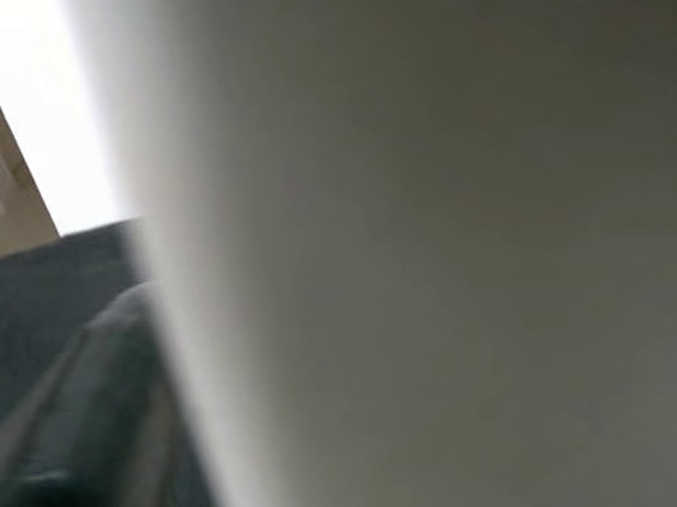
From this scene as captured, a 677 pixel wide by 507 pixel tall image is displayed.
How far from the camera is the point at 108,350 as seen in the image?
7.0cm

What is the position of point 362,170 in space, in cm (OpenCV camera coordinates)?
(0.2, -0.7, 4.7)

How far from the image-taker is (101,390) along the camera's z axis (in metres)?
0.066

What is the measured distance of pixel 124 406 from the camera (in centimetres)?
6.6

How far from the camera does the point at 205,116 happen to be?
0.053m

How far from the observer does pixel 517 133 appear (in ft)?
0.147

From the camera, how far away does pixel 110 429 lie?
6.4 centimetres

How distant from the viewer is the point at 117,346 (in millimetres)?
70

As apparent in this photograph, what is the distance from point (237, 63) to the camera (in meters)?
0.049

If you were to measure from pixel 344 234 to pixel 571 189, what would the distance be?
1.9 cm

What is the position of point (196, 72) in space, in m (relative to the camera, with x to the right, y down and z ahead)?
(-0.014, -0.017, 0.054)

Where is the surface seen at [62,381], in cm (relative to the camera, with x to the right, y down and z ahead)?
(-3.3, 1.6, 6.6)

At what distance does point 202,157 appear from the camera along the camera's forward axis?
0.180ft

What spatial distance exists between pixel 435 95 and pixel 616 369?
0.029 m

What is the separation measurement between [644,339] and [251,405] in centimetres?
3.8
